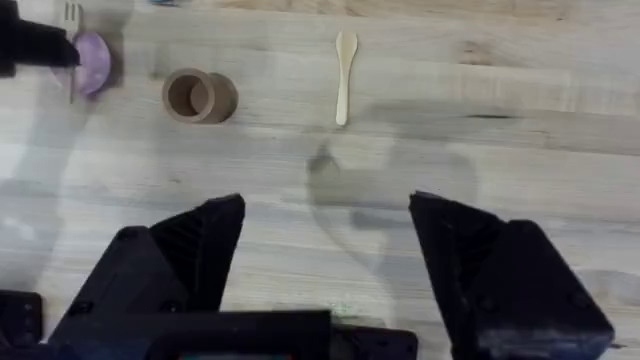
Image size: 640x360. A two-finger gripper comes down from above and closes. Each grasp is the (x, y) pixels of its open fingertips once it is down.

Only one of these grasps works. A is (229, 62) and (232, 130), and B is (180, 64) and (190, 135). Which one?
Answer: B

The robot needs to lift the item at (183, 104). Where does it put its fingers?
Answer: [[196, 132], [207, 64]]

